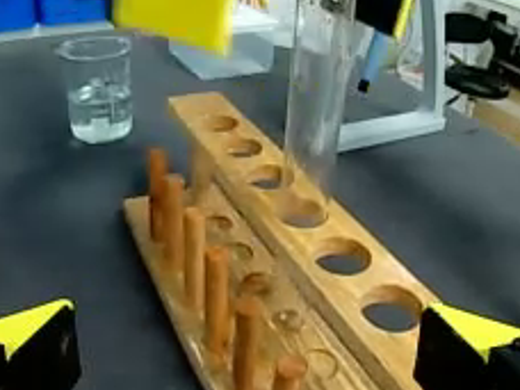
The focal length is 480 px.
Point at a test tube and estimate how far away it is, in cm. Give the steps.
Position in the image: (325, 39)
Edges: (293, 55), (352, 60)
Size in the image = sqrt((352 - 293)^2 + (60 - 55)^2) = 59 px
Actual size ≈ 2.1 cm
Distance from the camera = focal length * actual size / size in the image = 480 * 2.1 / 59 = 17.1 cm
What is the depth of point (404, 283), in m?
0.160
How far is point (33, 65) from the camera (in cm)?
60.0
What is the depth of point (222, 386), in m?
0.195
